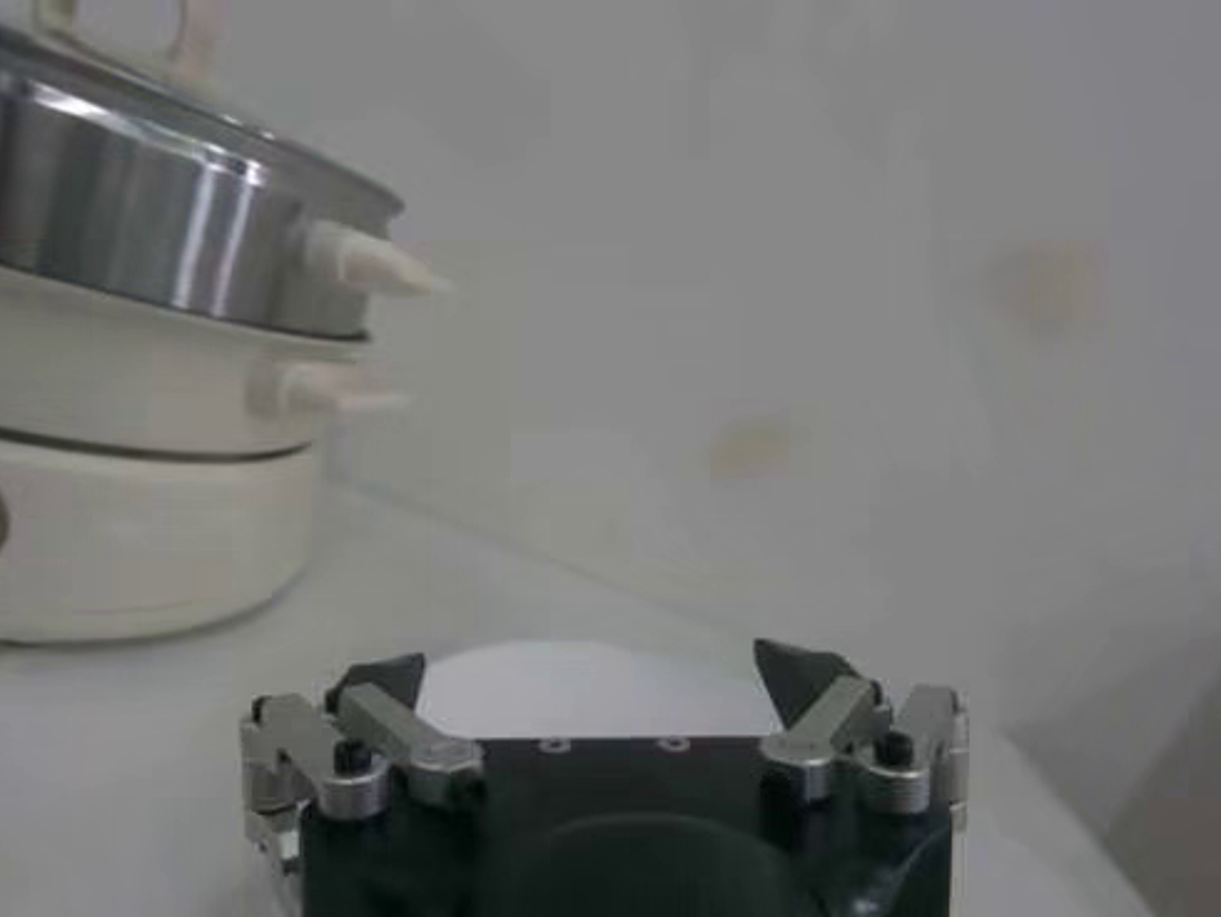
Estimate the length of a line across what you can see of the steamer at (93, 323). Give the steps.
Real span ≈ 22.2 cm
Edges: (93, 51), (93, 641)
Span in pixels = 641 − 51 = 590 px
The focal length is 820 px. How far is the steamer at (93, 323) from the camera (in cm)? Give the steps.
Distance = focal length × real span ÷ span in pixels = 820 × 22.2 ÷ 590 = 30.9 cm
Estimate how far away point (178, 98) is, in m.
0.29
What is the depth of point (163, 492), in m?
0.33
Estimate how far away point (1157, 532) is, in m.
0.59
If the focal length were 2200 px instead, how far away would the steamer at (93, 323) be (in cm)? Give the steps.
Distance = focal length × real span ÷ span in pixels = 2200 × 22.2 ÷ 590 = 82.8 cm
